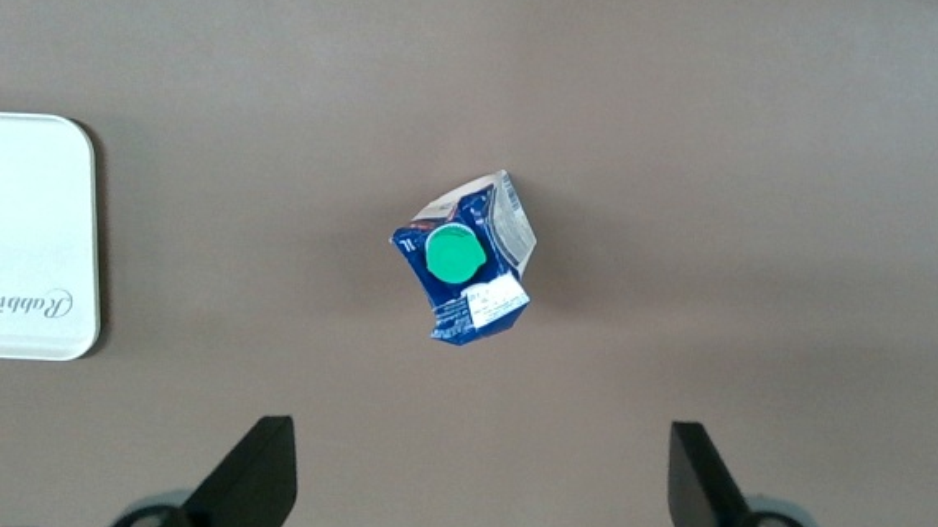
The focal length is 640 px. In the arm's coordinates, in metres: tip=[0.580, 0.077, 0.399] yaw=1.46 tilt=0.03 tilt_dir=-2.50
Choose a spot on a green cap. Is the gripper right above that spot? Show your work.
Green cap: pixel (455, 256)
Going straight down, the gripper lands at: (523, 240)
Offset right in the picture ≈ -0.038 m
Offset up in the picture ≈ 0.009 m (measured in the arm's xy plane; from this camera angle, the point appears below the landing spot)
Picture right, in the arm's axes = (cos(yaw), sin(yaw)) = (cos(1.46), sin(1.46)) = (0.111, 0.994)
Picture up, in the arm's axes = (-sin(yaw), cos(yaw)) = (-0.994, 0.111)
Move = offset right · picture right + offset up · picture up = -0.038 · (0.111, 0.994) + 0.009 · (-0.994, 0.111) = (-0.013, -0.037) m
Goal = tip + move = (0.580, 0.077) + (-0.013, -0.037) = (0.567, 0.040) m
Distance to move = √((-0.013)² + (-0.037)²) = 0.039 m
Lined up (within 0.02 m)? 0.039 ≥ 0.02, so no
